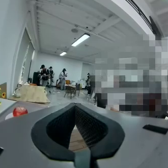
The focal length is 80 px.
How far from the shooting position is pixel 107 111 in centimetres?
9.1

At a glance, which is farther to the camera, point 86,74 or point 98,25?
point 86,74

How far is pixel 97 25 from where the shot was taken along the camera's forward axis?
1846mm

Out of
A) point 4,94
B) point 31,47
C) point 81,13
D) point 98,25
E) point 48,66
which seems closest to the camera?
point 4,94

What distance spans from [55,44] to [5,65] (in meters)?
3.18

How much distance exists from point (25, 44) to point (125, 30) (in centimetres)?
357.9

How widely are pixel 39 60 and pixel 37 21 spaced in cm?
293.7

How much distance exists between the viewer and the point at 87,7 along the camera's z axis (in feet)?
3.93

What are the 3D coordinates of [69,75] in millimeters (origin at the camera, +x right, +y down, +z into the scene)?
(-910, -550, 4773)

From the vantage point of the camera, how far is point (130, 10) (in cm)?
106.9

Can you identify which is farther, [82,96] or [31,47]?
[82,96]

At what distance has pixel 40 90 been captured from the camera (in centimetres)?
193.6

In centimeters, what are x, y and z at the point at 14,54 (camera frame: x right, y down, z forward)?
(-143.7, -54.8, 113.1)

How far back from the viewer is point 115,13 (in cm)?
107.8

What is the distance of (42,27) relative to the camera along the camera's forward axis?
1.99 m

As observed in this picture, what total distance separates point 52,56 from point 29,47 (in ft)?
5.31

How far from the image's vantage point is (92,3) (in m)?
1.07
